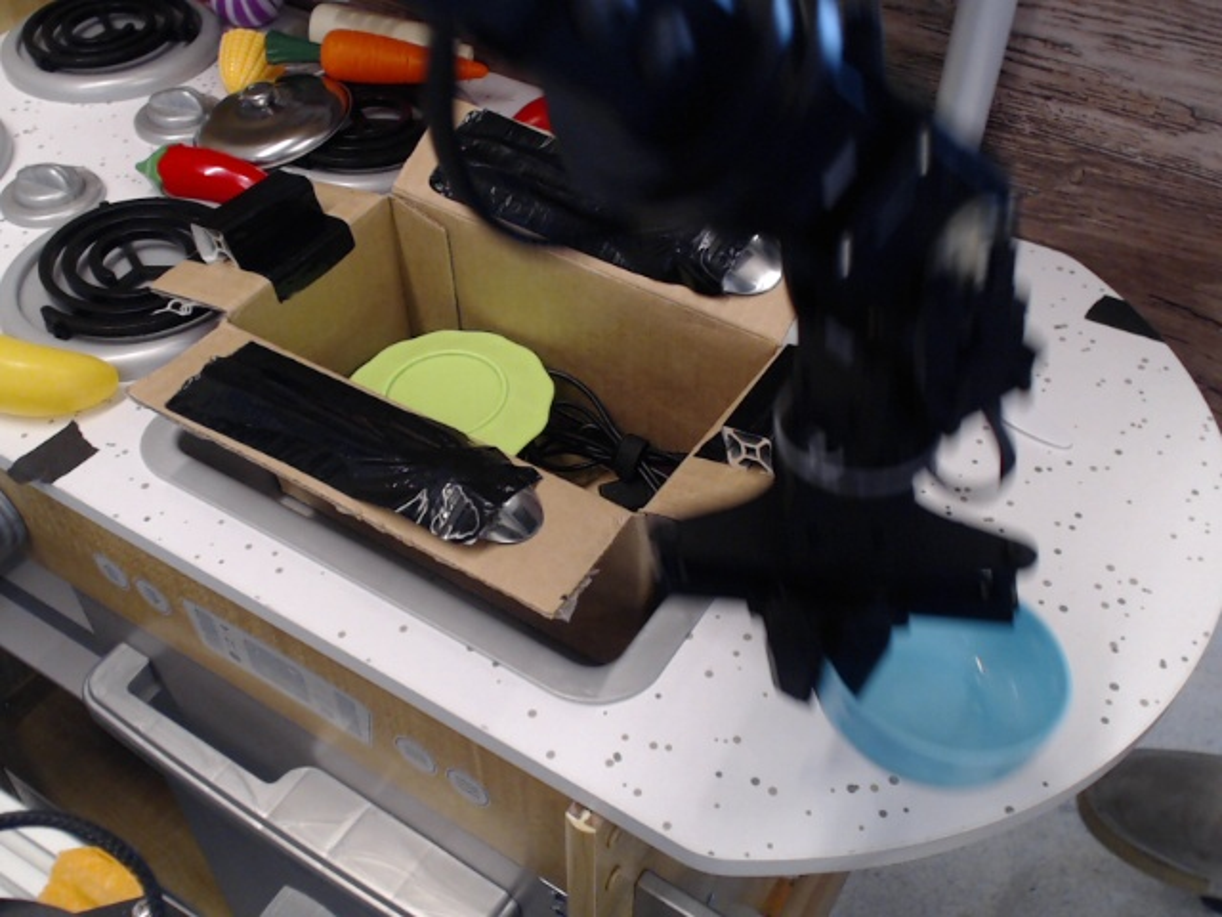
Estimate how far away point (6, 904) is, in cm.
26.2
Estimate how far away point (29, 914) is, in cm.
26.0
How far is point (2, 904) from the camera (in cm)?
26.2
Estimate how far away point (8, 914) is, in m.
0.260
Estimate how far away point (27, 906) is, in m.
0.261
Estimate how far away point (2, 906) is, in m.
0.261
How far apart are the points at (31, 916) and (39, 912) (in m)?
0.002
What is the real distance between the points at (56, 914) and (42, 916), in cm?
0.3
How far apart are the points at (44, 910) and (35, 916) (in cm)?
0.2
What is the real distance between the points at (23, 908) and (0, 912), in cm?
0.5
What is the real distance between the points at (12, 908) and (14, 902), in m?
0.001
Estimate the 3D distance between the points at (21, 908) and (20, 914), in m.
0.001
